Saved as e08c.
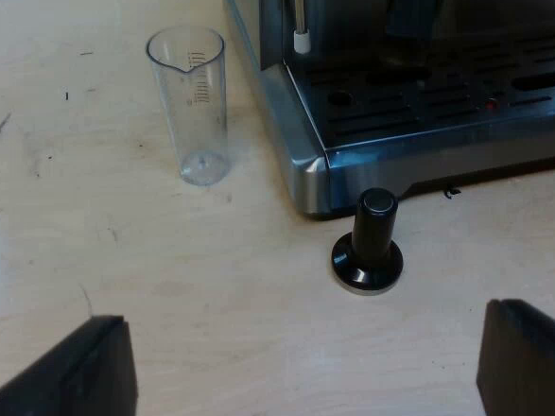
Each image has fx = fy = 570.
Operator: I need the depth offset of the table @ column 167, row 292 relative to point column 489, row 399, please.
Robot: Behind point column 489, row 399, at a greater camera distance, sits the table @ column 167, row 292, by 27.3 cm.
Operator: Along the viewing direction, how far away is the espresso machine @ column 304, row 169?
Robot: The photo places the espresso machine @ column 304, row 169 at a depth of 39.7 cm.
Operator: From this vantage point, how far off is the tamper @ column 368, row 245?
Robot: The z-distance from the camera to the tamper @ column 368, row 245 is 36.4 cm.
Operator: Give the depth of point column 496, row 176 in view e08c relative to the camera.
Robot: The distance between the lens and point column 496, row 176 in view e08c is 46.3 cm.
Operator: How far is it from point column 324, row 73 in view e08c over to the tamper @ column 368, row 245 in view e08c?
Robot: In the real scene, point column 324, row 73 in view e08c and the tamper @ column 368, row 245 in view e08c are separated by 16.6 cm, point to point.
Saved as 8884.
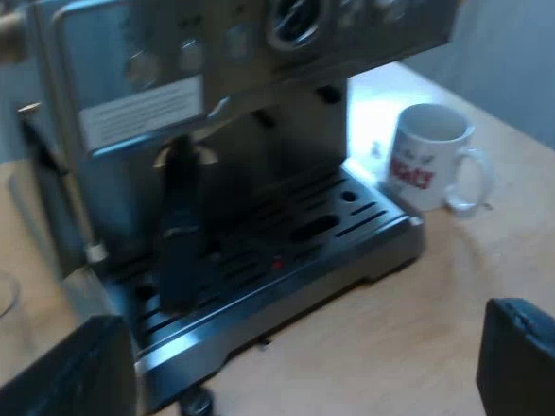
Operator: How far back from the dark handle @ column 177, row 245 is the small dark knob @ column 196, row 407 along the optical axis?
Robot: The small dark knob @ column 196, row 407 sits deeper in the scene than the dark handle @ column 177, row 245, by 6.0 cm.
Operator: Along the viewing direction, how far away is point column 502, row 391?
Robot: From where the picture was taken, point column 502, row 391 is about 10.9 cm away.
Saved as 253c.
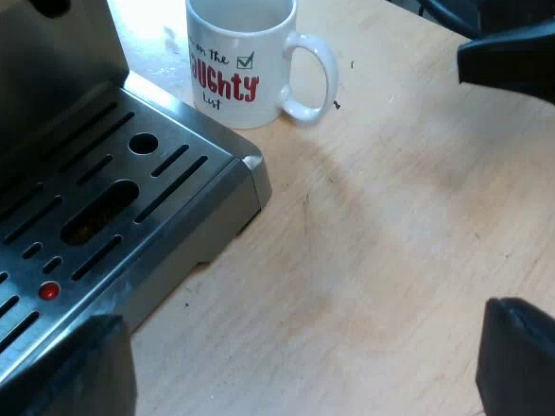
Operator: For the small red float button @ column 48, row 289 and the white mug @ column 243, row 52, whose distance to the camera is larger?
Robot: Comparing the small red float button @ column 48, row 289 with the white mug @ column 243, row 52, the object at greater depth is the white mug.
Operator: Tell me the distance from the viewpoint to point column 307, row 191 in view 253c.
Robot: The z-distance from the camera to point column 307, row 191 in view 253c is 43.8 cm.
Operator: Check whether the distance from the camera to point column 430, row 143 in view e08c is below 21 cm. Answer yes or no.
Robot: No.
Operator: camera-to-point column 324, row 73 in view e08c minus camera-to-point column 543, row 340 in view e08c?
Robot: The depth of point column 324, row 73 in view e08c minus the depth of point column 543, row 340 in view e08c comes out to 36.9 cm.
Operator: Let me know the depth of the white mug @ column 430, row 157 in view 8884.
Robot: By my estimate, the white mug @ column 430, row 157 in view 8884 is 59.5 cm from the camera.
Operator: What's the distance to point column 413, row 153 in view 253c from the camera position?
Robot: The estimated depth of point column 413, row 153 in view 253c from the camera is 46.9 cm.
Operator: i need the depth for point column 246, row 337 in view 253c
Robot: The camera is separated from point column 246, row 337 in view 253c by 36.5 cm.
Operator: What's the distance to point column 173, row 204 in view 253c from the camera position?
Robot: Point column 173, row 204 in view 253c is at a depth of 35.1 cm.
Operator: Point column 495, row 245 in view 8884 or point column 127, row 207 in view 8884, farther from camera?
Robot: Comparing point column 495, row 245 in view 8884 with point column 127, row 207 in view 8884, the object at greater depth is point column 495, row 245 in view 8884.
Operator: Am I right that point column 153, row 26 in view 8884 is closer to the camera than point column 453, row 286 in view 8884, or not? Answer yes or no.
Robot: Yes.
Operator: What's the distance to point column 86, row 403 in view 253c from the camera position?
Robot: The depth of point column 86, row 403 in view 253c is 9.4 cm.
